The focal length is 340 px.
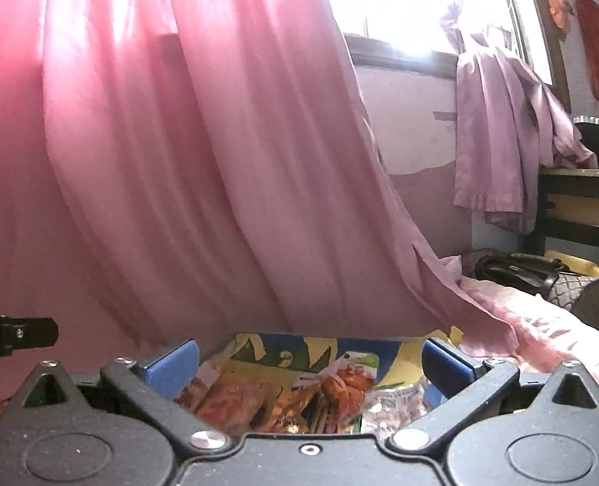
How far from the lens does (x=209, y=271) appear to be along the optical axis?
0.584 m

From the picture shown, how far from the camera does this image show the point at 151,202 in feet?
1.766

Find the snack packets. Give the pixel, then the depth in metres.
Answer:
(287, 396), 0.409 metres

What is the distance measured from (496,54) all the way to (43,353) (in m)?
1.177

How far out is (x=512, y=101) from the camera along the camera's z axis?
676 mm

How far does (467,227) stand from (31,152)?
0.983 meters

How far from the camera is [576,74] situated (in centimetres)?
84.7

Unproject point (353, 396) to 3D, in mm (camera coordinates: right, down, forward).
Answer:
(58, 167, 348)

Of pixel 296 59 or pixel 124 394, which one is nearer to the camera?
pixel 124 394

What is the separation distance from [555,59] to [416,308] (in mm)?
1045

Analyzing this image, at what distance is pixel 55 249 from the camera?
515 mm

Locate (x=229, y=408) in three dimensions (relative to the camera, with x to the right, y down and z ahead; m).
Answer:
(-0.081, 0.188, 0.357)

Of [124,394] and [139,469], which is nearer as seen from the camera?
[139,469]

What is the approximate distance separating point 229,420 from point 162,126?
0.472 metres

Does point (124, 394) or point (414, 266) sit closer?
point (124, 394)

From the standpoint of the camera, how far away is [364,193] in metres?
0.540

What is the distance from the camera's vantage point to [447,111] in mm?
741

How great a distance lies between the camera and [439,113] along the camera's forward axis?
2.421 ft
